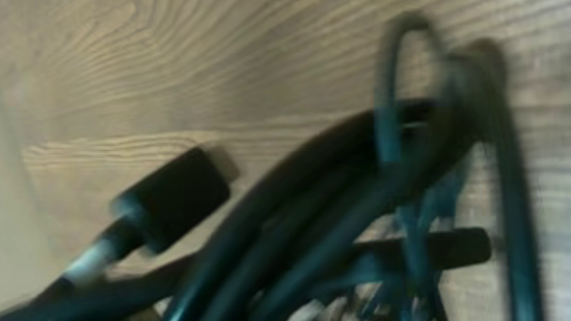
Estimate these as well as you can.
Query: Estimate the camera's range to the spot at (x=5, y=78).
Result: 0.798m
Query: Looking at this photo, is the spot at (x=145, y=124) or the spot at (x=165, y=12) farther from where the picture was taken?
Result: the spot at (x=145, y=124)
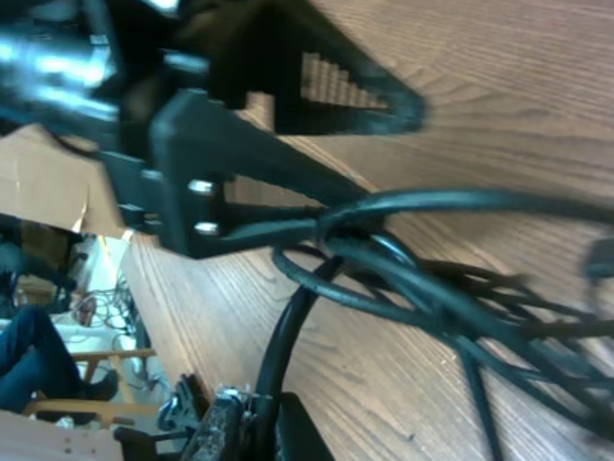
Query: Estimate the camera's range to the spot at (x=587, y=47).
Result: 0.390m
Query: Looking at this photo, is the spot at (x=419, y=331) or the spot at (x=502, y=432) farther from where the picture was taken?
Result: the spot at (x=419, y=331)
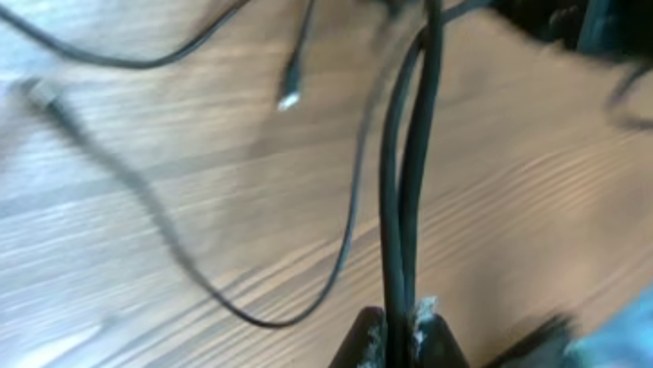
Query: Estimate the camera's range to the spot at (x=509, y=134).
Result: 0.610m
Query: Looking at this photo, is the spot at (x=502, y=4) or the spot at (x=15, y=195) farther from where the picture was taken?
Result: the spot at (x=15, y=195)
